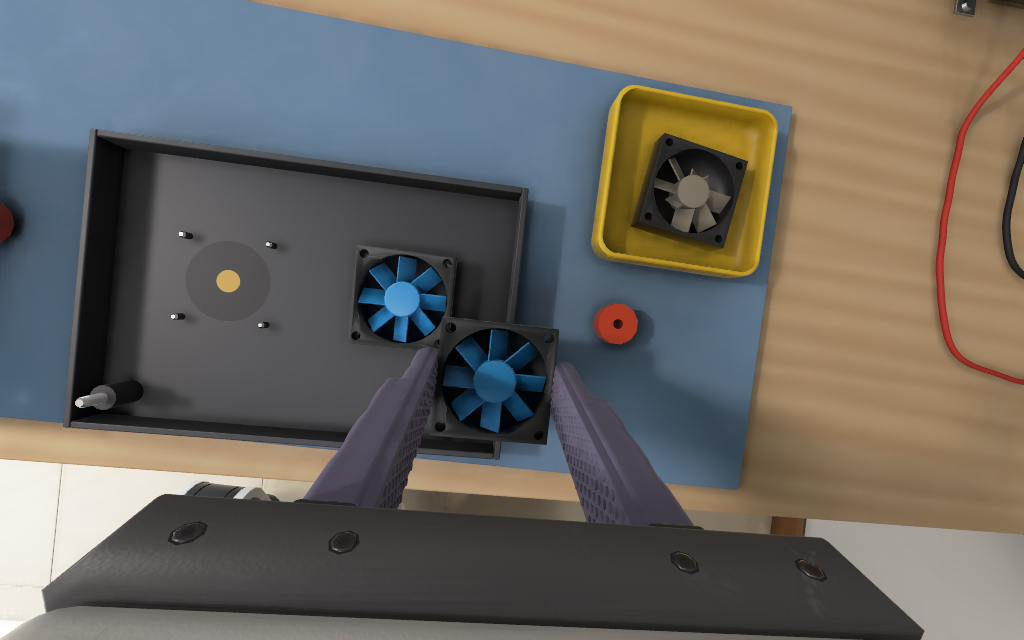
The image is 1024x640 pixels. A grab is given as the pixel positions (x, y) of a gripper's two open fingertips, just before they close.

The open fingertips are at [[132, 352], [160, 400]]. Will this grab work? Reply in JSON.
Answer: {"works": false, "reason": "misses"}

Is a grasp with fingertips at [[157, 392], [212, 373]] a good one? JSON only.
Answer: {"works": false, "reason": "misses"}

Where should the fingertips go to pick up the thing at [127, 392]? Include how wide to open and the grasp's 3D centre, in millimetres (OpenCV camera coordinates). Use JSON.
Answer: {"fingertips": [[101, 355], [142, 430]], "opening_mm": 51, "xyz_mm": [-233, 44, 229]}

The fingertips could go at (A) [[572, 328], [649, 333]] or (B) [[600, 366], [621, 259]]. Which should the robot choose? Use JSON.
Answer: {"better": "A", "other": "blocked"}

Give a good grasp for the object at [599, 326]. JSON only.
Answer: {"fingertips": [[607, 356], [614, 288]]}

